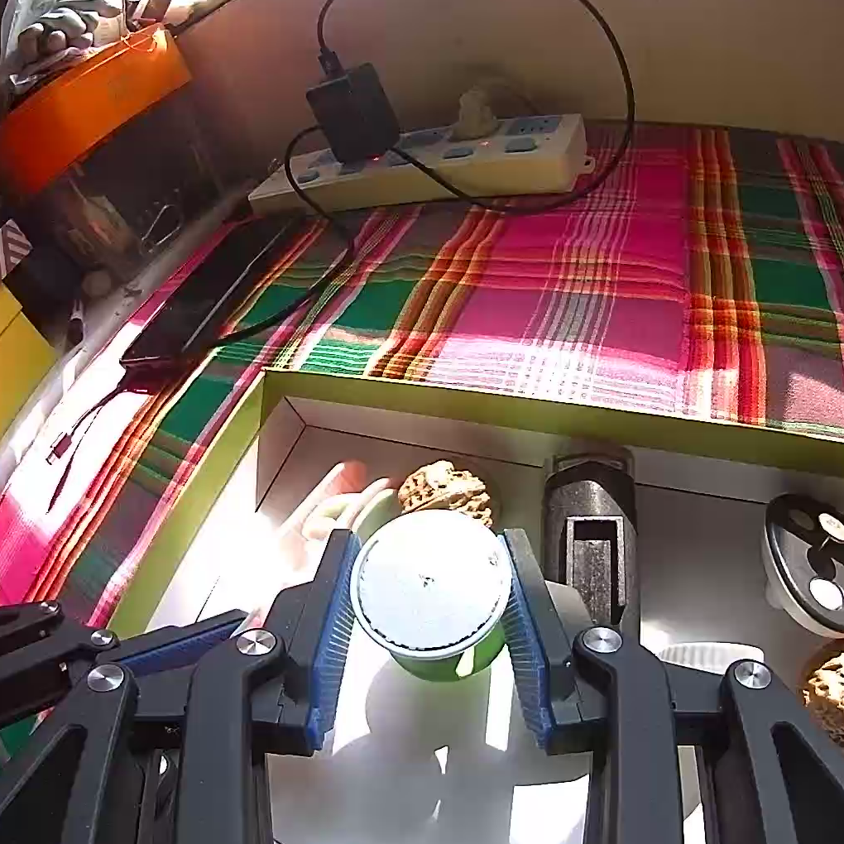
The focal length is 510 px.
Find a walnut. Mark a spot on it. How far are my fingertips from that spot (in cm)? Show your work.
Where the fingertips would meet: at (425, 557), depth ≈ 12.9 cm
Walnut: at (447, 492), depth ≈ 13.8 cm
Forward = object depth - fingertip depth = 13.8 - 12.9 = 0.9 cm
Right of the fingertips ≈ 0.6 cm
Down from the fingertips ≈ -1.6 cm
Straight-line distance = √(forward² + right² + down²) = √(0.9² + 0.6² + (-1.6)²) = 1.9 cm
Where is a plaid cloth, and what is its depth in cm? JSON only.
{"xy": [592, 294], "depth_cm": 21.1}
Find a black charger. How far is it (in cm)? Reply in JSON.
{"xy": [352, 112], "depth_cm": 30.3}
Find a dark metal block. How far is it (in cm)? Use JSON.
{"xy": [592, 534], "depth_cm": 12.0}
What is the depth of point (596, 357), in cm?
18.5
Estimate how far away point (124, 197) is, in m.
0.403
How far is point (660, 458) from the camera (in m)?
0.129
